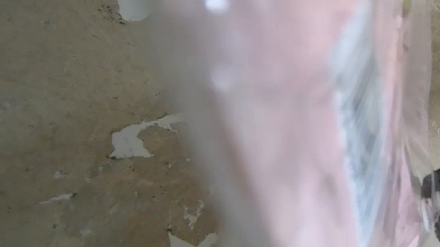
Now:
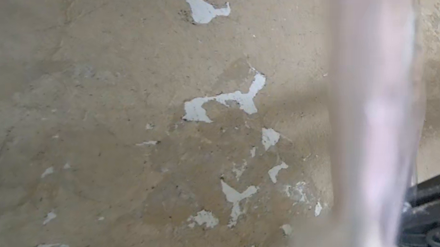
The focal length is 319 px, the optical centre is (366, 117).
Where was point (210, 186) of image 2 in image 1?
[154, 243]
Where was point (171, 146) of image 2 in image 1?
[93, 198]
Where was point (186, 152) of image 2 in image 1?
[117, 202]
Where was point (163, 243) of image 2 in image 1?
out of view
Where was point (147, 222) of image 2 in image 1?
out of view
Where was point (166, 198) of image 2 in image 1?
out of view
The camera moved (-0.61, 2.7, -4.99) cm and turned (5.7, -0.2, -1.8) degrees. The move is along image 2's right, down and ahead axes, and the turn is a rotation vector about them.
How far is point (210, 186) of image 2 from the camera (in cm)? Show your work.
Match in image 1: (154, 243)
Lens distortion: small, but non-square pixels can throw off triangulation
Depth ≈ 19.2 cm
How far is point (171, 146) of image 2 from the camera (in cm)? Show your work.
Match in image 1: (93, 198)
Lens distortion: small, but non-square pixels can throw off triangulation
Depth ≈ 18.6 cm
